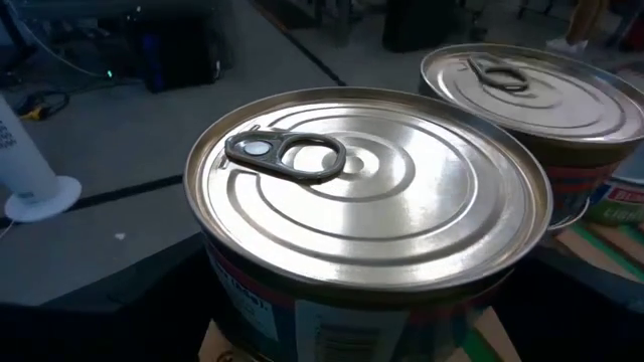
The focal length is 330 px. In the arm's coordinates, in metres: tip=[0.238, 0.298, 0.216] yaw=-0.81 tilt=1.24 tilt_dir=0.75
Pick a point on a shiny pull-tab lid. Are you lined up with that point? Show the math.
Shiny pull-tab lid: pixel (367, 191)
Spot straight below the gripper: (354, 240)
Error right in the image: about 0.000 m
Error up in the image: about -0.010 m (measured parallel to the ground, though from here the point appears above the landing spot)
Image right, in the arm's axes = (cos(yaw), sin(yaw)) = (cos(-0.81), sin(-0.81)) = (0.689, -0.724)
Image up, in the arm's axes = (-sin(yaw), cos(yaw)) = (0.724, 0.689)
Move = error right * image right + error up * image up = 0.000 * (0.689, -0.724) + (-0.010) * (0.724, 0.689) = (-0.007, -0.007) m
Target = tip + move = (0.238, 0.298) + (-0.007, -0.007) = (0.231, 0.291) m
Length of the move = sqrt((-0.007)^2 + (-0.007)^2) = 0.010 m
Lined up (within 0.02 m)? 0.010 < 0.02, so yes
